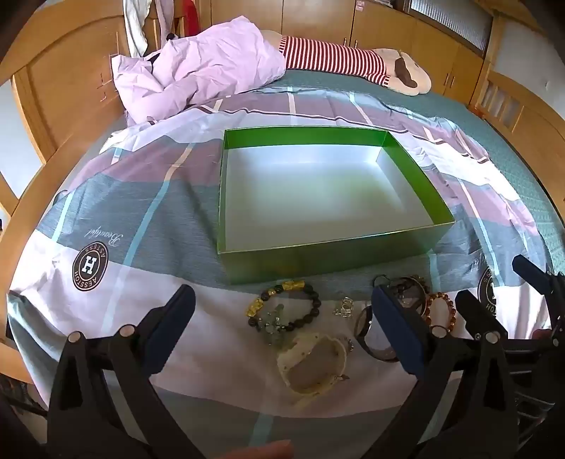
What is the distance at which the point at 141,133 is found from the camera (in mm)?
375

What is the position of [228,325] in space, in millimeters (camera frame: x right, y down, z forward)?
(-55, 103, 203)

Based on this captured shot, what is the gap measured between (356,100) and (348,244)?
59.4cm

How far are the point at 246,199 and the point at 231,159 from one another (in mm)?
79

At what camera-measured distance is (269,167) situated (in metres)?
0.349

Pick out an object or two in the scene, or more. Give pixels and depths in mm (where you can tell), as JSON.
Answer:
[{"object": "plaid cover", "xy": [148, 198], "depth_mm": 301}, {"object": "cream-coloured bangle", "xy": [314, 367]}, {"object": "crumpled pink quilt", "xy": [198, 71], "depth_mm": 474}]

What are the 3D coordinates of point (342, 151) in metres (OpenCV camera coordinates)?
(0.103, -0.127, 0.353)

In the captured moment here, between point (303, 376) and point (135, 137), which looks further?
point (135, 137)

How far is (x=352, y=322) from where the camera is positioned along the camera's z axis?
0.691 feet

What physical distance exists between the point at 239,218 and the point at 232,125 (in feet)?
0.869

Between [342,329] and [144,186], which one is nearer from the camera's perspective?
[342,329]

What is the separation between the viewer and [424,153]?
409mm

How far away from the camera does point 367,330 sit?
0.204 metres

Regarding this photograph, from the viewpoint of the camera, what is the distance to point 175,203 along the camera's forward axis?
297mm

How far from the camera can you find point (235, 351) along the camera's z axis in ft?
0.615

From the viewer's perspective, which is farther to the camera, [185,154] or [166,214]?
[185,154]

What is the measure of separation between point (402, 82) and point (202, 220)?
1.030m

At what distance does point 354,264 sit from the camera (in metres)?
0.239
